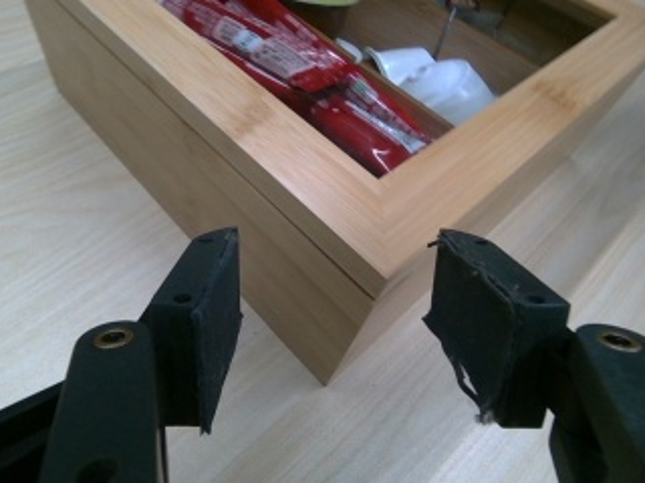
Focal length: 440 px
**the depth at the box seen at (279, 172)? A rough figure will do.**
approximately 123 millimetres

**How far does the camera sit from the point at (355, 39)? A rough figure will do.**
approximately 255 millimetres

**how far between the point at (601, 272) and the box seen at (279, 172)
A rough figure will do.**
approximately 198 millimetres

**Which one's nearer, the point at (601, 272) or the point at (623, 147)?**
the point at (601, 272)

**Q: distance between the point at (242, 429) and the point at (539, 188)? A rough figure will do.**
approximately 216 millimetres

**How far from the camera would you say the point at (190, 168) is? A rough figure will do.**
approximately 161 millimetres

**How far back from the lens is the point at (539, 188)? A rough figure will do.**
approximately 266 millimetres

